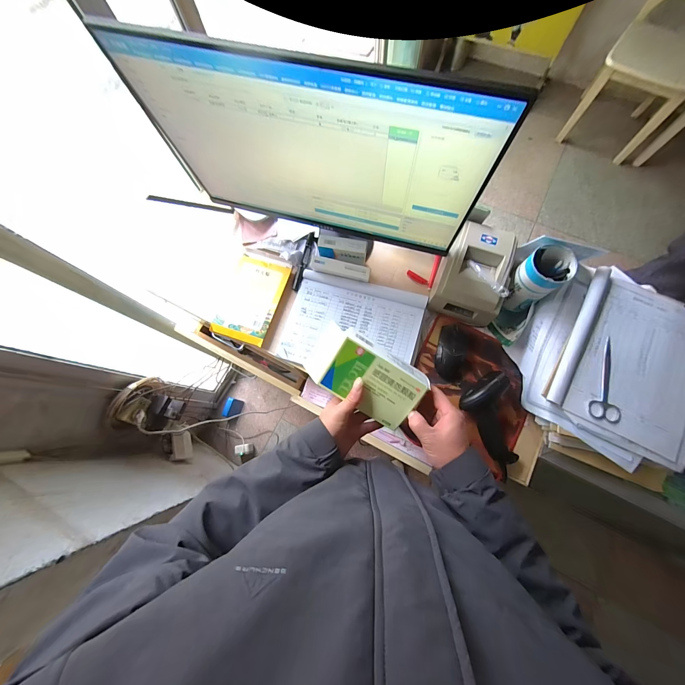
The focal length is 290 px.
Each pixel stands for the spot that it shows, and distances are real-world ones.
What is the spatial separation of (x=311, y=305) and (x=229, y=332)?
19.1 cm

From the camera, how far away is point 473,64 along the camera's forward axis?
1.958m

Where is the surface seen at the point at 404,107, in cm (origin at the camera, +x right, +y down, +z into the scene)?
(7.2, -27.3, 33.5)

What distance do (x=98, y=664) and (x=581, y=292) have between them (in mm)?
759

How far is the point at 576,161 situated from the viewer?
1783 millimetres

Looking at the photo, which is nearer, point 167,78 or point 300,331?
point 167,78

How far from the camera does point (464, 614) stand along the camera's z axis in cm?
19.1

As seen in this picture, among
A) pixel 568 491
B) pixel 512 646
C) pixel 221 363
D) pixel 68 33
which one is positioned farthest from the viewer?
pixel 568 491

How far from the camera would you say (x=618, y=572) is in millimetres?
1356

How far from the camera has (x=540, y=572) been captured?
335mm

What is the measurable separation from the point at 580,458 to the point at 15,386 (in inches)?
46.02

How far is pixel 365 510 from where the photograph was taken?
28.6 centimetres

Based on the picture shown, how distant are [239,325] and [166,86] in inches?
15.71

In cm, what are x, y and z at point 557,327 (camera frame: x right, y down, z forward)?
(41.2, -2.9, 55.2)

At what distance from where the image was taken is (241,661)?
0.497 ft

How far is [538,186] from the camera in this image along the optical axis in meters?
1.768

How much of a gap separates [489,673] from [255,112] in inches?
23.63

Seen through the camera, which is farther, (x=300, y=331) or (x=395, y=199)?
(x=300, y=331)

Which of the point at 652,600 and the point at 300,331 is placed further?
the point at 652,600

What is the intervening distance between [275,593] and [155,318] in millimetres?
863

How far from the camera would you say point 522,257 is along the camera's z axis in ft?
1.901

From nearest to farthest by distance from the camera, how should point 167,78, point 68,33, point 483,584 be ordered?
1. point 483,584
2. point 167,78
3. point 68,33

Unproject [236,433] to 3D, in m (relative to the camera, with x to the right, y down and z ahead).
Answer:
(-0.502, 0.431, 1.363)
